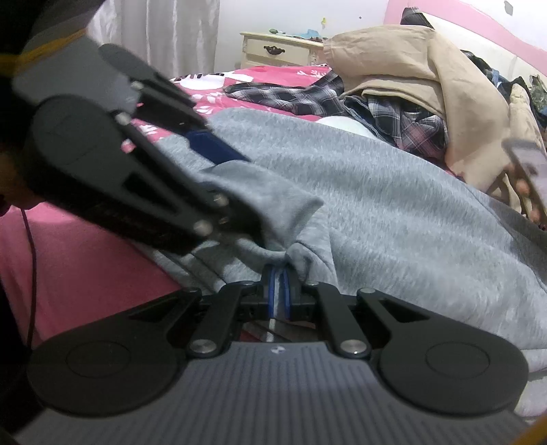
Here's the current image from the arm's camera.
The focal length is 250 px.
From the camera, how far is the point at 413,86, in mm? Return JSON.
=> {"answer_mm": 292}
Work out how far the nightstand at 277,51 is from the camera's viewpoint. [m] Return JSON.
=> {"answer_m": 1.119}
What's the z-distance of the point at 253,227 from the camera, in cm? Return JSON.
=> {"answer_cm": 12.5}
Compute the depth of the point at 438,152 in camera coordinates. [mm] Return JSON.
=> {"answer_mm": 305}
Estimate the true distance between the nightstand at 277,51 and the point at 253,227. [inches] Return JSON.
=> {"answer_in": 52.1}
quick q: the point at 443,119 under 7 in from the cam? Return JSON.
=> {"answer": false}
